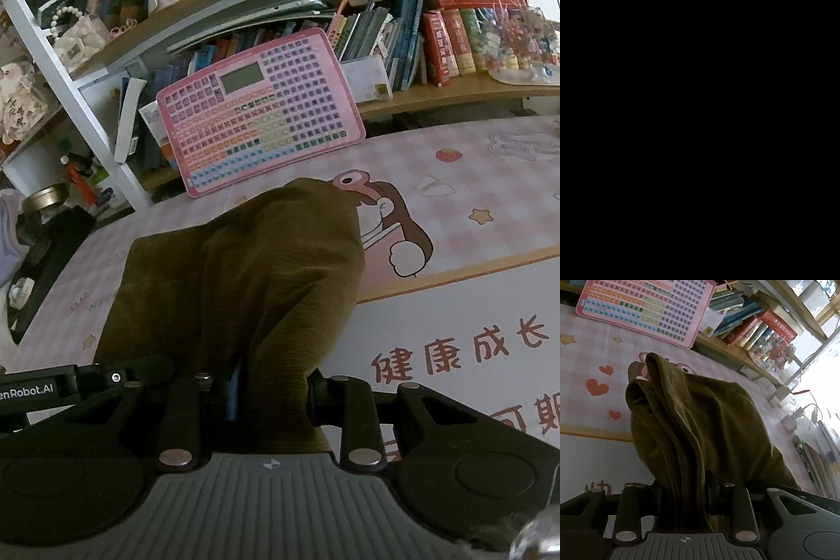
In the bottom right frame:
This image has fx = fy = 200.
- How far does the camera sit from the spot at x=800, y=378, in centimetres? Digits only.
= 74.4
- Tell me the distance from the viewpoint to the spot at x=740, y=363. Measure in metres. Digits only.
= 0.675
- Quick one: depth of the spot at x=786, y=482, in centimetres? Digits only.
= 17.9
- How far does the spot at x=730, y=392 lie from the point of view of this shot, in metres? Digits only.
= 0.213
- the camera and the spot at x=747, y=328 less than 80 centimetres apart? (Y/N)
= Y.
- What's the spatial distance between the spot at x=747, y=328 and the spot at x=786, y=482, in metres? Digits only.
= 0.589
